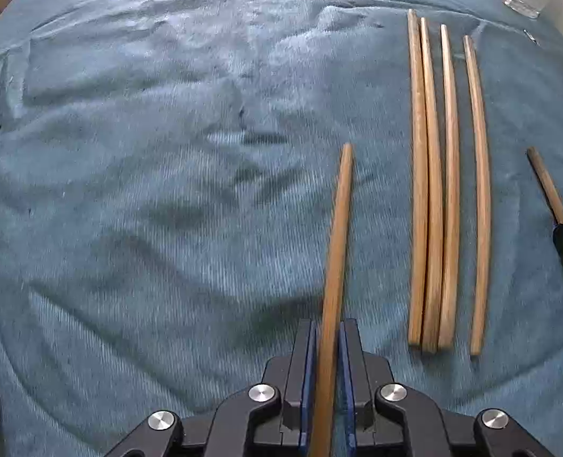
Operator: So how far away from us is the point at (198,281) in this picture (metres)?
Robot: Approximately 0.130 metres.
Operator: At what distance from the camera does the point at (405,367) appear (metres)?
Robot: Approximately 0.122 metres.
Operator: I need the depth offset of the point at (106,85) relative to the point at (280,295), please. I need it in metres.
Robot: Approximately 0.034 metres.
